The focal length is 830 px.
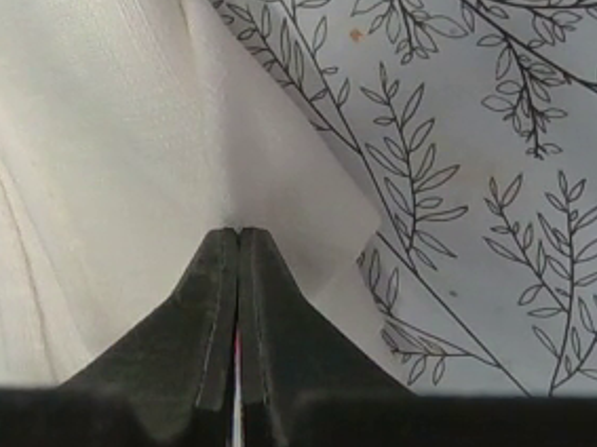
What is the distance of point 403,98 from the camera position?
0.487 ft

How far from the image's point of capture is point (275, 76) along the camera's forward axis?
0.16 metres

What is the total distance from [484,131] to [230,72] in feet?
0.15

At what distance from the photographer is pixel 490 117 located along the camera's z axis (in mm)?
143

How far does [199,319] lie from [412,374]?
8.9 centimetres

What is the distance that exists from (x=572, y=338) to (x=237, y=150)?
0.07 metres

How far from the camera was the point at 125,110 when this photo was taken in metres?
0.15

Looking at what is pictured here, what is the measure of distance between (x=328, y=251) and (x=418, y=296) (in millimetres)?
24

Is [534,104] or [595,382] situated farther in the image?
[595,382]

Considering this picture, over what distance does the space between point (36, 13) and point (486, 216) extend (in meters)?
0.09

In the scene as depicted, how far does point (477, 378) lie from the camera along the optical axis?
0.17 m

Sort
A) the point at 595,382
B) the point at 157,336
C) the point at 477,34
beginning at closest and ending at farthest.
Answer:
the point at 157,336
the point at 477,34
the point at 595,382

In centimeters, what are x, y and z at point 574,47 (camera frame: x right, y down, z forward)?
(4.4, -2.8, 13.2)

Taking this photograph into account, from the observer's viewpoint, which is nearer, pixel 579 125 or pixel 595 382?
pixel 579 125

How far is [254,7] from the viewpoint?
0.15 meters

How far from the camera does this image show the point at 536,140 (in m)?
0.14

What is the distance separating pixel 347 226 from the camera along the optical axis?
158 mm

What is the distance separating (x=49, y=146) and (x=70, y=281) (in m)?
0.03

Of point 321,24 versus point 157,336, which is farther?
point 321,24

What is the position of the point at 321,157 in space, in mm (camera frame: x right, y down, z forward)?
(4, -12, 153)

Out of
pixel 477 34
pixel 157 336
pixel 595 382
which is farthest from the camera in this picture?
pixel 595 382

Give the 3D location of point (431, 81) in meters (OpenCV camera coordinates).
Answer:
(0.023, -0.025, 0.145)

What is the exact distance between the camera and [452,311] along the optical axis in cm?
16.6
